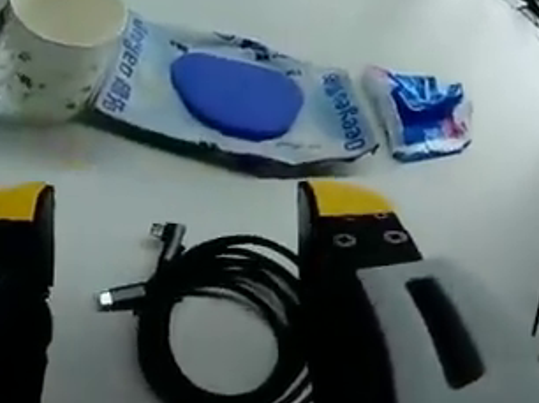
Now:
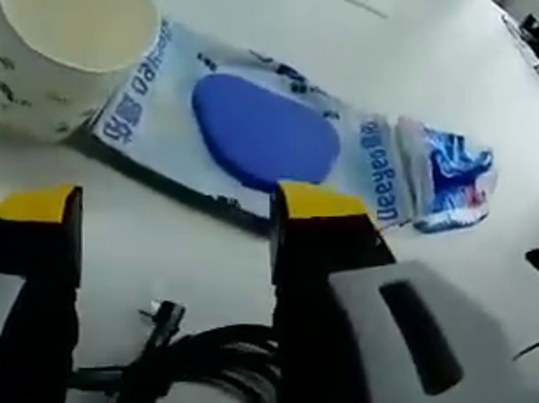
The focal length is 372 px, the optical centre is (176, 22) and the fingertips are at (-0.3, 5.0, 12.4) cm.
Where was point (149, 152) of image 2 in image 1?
[140, 117]
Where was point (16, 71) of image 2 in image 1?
[32, 61]
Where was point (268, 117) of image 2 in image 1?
[237, 81]
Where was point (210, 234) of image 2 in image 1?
[198, 173]
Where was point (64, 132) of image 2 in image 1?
[73, 109]
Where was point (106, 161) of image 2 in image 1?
[107, 128]
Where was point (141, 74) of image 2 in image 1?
[126, 60]
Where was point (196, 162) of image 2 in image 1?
[180, 121]
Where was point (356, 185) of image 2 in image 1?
[325, 126]
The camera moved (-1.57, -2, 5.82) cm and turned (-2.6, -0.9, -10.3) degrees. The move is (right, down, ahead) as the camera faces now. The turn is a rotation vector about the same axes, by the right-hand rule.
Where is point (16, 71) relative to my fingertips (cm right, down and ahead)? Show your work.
Match in image 1: (32, 61)
Lens distortion: noticeable, but triangulation still works here
Without the rotation = (32, 61) rotated by (2.6, 0.9, 10.3) degrees = (36, 18)
Shift in y = 18 - 71 = -53 px
Pixels from centre = 18 - 22 = -4 px
Depth = (focal length × move down - pixels from centre × move ahead) / shift = (372 × (-2) - (-4) × 5.82) / (-53) = (-744 - (-23.28)) / (-53) = -720.72 / (-53) = 13.6 cm
Right of the camera ≈ -6.3 cm
Down from the camera ≈ 1.9 cm
Offset = (right, down, depth) - fingertips = (-6.3, 1.9, 13.6) - (-0.3, 5.0, 12.4) = (-6.0, -3.1, 1.2) cm
If I closed now, would that point be between the fingertips? no
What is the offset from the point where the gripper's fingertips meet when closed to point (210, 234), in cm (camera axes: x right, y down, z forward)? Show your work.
Match in image 1: (198, 173)
Lens distortion: too large to triangulate
Depth by eye ≈ 17.0 cm
Right of the camera ≈ 1.7 cm
Down from the camera ≈ 11.0 cm
Offset = (right, down, depth) - fingertips = (1.7, 11.0, 17.0) - (-0.3, 5.0, 12.4) = (2.0, 6.0, 4.6) cm
If I closed now, would that point be between the fingertips? no
